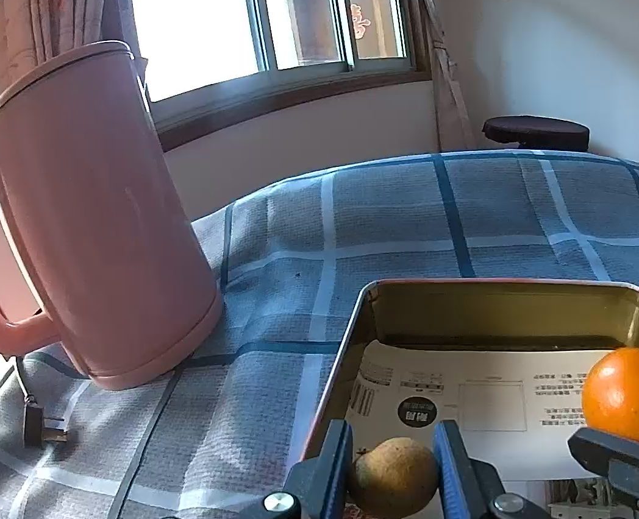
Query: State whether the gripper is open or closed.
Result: Closed around a round brown object.
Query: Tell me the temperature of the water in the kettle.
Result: I can't tell the water's temperature from a photo.
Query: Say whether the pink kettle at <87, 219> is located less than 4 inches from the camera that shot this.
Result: no
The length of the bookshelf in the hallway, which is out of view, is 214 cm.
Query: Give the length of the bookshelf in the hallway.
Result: The bookshelf in the hallway is 214 cm long.
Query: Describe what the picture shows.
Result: A gripper holds a round brown object over a metal box containing printed paper and an orange fruit, with a pink kettle beside it on a blue checked cloth near a window.
